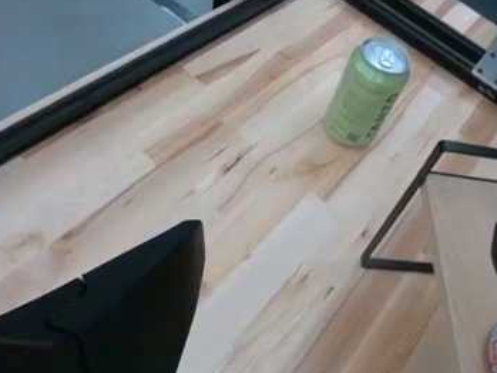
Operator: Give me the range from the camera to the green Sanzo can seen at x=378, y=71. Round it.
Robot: Estimated at 46 centimetres.
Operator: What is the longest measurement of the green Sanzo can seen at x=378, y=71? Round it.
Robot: 13 centimetres end to end.
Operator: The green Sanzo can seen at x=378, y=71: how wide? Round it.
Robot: About 6 centimetres, judging by the image.
